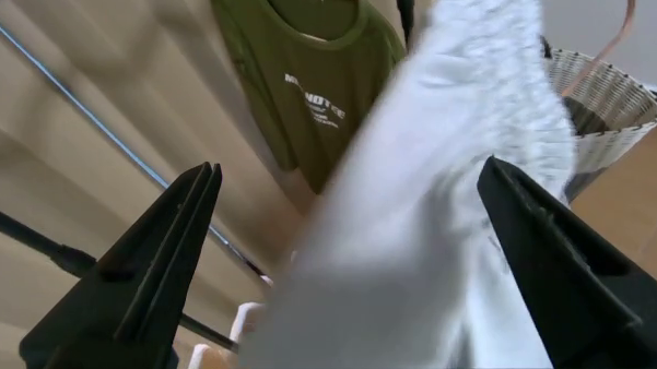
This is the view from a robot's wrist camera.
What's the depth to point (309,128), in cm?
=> ~73.9cm
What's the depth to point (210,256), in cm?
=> ~96.4cm
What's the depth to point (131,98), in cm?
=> ~66.3cm
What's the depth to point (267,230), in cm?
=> ~114.9cm
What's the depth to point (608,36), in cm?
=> ~128.6cm
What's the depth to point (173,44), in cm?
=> ~63.9cm
